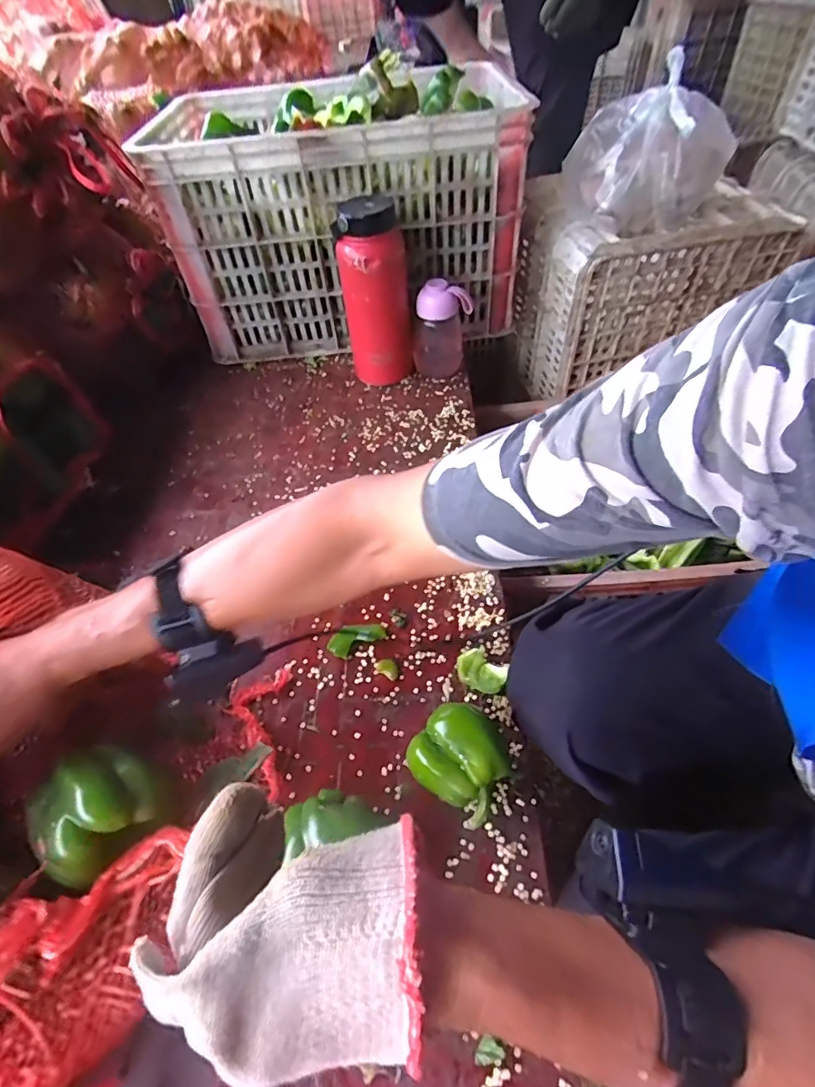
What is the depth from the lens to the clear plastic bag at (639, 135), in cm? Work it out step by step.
Edge pixels: (576, 211), (710, 99)
True size across the line of sight ≈ 22.7 cm
Size in pixels = √((710 - 576)² + (211 - 99)²) = 175 px
Focal length ≈ 500 px
Depth = focal length × true size / size in pixels = 500 × 22.7 / 175 = 64.9 cm
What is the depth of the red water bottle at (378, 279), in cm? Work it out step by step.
Edge pixels: (360, 196), (392, 384)
True size across the line of sight ≈ 26.2 cm
Size in pixels = √((392 - 360)² + (384 - 196)²) = 191 px
Depth = focal length × true size / size in pixels = 500 × 26.2 / 191 = 68.6 cm
